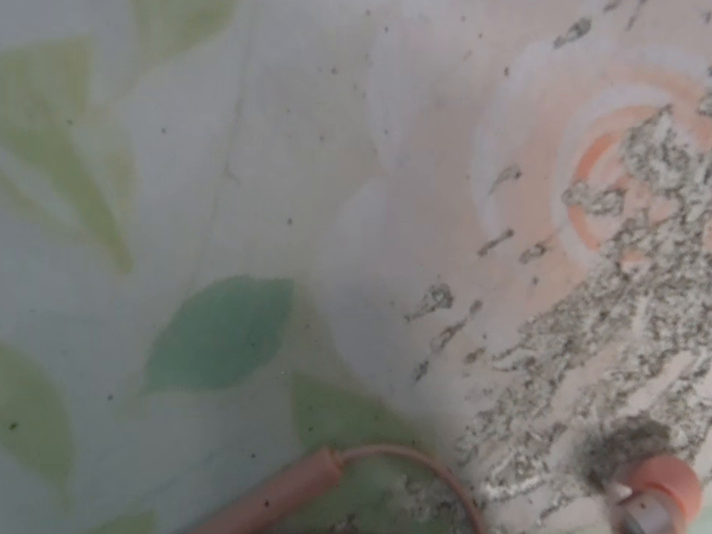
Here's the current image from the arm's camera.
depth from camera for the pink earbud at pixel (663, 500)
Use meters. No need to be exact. 0.09 m
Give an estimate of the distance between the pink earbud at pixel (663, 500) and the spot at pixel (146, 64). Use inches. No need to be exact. 4 in
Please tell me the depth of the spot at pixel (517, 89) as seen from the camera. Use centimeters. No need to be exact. 8 cm
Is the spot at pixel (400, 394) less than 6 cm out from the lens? no
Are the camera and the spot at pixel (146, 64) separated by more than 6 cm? yes
